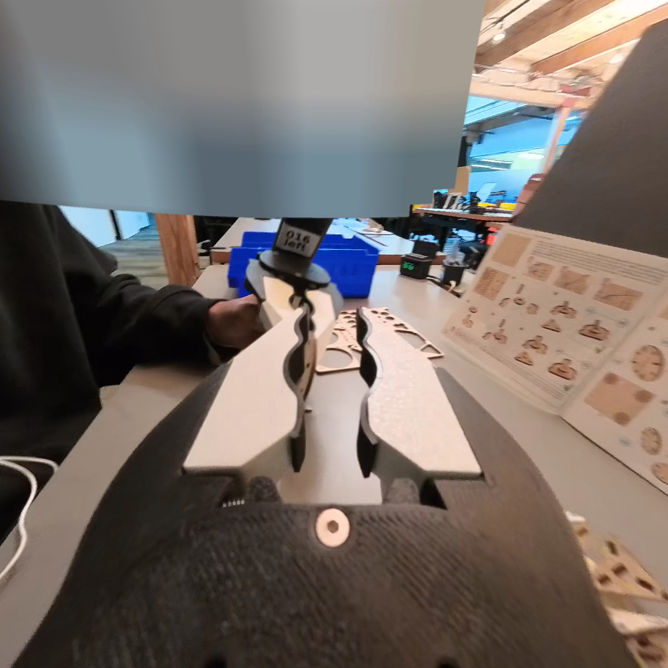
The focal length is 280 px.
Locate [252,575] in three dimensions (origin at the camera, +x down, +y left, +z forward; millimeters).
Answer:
(38, 13, 44)

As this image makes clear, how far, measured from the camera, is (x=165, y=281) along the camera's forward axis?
2.72 m

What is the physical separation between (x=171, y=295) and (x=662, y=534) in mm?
490

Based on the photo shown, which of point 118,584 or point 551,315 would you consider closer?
point 118,584

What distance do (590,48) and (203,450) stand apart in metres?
7.53

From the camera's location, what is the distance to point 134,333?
335 millimetres

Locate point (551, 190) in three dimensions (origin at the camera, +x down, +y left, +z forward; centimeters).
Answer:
(-19.7, -30.0, 38.6)

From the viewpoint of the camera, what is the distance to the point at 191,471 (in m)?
0.06

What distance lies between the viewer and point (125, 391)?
0.979ft

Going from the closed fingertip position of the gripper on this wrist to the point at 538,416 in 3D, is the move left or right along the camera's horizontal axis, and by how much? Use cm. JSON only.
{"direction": "right", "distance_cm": 21.6}

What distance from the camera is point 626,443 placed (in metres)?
0.25

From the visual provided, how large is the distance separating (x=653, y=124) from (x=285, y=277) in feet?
1.44

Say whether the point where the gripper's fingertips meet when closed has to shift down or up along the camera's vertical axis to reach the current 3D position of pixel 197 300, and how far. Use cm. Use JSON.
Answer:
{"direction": "up", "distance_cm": 2.5}

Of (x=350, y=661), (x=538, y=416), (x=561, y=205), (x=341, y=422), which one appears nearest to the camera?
(x=350, y=661)

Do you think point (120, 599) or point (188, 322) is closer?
point (120, 599)

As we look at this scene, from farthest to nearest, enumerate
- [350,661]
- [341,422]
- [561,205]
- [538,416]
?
1. [561,205]
2. [538,416]
3. [341,422]
4. [350,661]

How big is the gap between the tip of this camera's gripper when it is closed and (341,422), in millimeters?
158

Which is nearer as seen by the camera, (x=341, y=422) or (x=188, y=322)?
(x=341, y=422)

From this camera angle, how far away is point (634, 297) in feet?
0.85

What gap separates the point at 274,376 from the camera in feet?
0.29

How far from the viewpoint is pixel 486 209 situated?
2507 mm

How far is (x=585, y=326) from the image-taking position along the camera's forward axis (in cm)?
28.7

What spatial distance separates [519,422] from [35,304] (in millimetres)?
470

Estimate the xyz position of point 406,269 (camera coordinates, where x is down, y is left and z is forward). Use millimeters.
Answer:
(-178, -199, 771)

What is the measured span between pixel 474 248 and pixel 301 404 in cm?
76.3

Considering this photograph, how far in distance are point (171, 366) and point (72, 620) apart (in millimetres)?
340

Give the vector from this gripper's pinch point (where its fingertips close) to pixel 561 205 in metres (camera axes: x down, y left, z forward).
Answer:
(-0.154, -0.298, 0.215)
